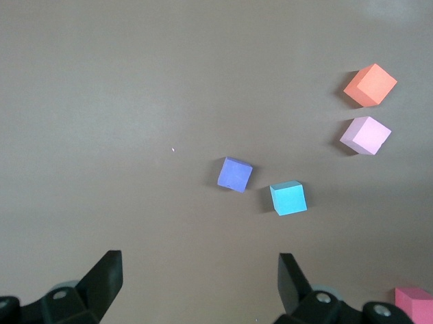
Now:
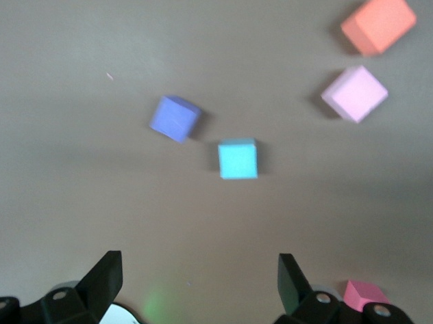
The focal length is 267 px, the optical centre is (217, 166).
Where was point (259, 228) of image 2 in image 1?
[311, 254]
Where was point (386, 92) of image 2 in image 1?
[390, 131]
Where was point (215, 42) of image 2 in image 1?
[254, 113]
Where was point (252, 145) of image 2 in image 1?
[299, 184]
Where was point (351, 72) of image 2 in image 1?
[360, 121]
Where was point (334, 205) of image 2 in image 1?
[368, 223]
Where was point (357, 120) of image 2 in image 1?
[374, 153]
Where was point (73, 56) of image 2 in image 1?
[144, 139]
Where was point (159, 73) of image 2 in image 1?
[214, 142]
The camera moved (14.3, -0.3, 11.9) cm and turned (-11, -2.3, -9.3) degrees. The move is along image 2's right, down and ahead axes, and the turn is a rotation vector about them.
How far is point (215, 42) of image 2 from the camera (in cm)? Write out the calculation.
Same point in image 1: (254, 113)
Lens distortion: small
With the camera's turn undone = (254, 113) rotated by (11, 2.3, 9.3) degrees = (280, 65)
Shift in x = 280 - 215 = 65 px
Pixels from centre = 280 - 217 = 63 px
Depth = (focal length * move right - pixels from centre * move ahead) / shift = (267 * 14.3 - 63 * 11.9) / 65 = (3818.1 - 749.7) / 65 = 3068.4 / 65 = 47.2 cm
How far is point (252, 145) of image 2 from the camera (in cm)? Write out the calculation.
Same point in image 1: (299, 184)
Lens distortion: small
With the camera's turn undone = (299, 184) rotated by (11, 2.3, 9.3) degrees = (311, 147)
Shift in x = 311 - 252 = 59 px
Pixels from centre = 311 - 217 = 94 px
Depth = (focal length * move right - pixels from centre * move ahead) / shift = (267 * 14.3 - 94 * 11.9) / 59 = (3818.1 - 1118.6) / 59 = 2699.5 / 59 = 45.8 cm
